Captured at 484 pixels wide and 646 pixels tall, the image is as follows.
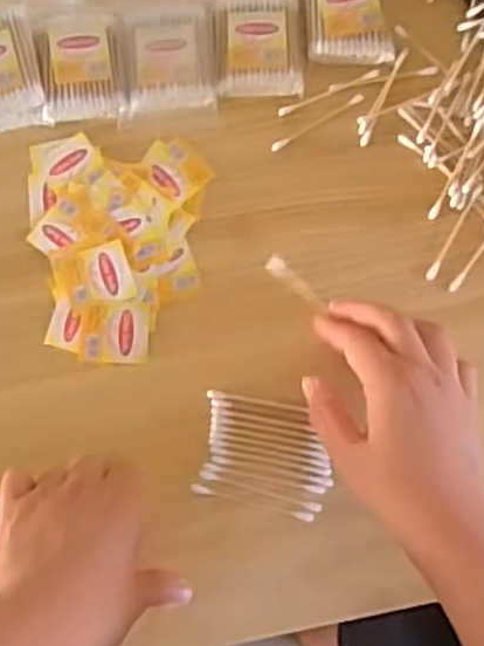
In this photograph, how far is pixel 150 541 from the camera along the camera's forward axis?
474 millimetres

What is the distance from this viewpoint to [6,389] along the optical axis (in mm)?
490

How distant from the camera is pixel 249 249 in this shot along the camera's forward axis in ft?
1.718

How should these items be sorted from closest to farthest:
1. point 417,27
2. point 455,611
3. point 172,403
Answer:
point 455,611
point 172,403
point 417,27

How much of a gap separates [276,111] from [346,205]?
0.254 ft

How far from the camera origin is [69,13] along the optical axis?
20.82 inches

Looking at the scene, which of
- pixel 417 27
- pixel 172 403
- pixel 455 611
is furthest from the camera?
pixel 417 27

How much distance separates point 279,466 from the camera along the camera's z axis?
493mm

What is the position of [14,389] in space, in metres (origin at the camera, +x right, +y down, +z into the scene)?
(-0.140, 0.040, 0.490)

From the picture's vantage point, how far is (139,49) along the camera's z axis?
1.736 ft

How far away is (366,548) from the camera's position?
48.5cm

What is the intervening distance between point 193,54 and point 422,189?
0.173 m

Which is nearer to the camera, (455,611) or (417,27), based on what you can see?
(455,611)

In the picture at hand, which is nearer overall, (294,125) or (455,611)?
(455,611)

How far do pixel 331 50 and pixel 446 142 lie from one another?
0.315 feet

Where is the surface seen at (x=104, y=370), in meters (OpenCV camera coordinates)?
(-0.085, 0.028, 0.496)

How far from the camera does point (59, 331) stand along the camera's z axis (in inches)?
19.66

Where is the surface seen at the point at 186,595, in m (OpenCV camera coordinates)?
(-0.033, 0.149, 0.464)

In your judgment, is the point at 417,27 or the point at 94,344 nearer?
the point at 94,344

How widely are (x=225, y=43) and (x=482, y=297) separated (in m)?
0.232

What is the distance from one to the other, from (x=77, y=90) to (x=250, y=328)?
0.192 metres

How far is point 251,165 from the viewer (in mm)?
532

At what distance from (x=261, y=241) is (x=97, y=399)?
14.4 cm
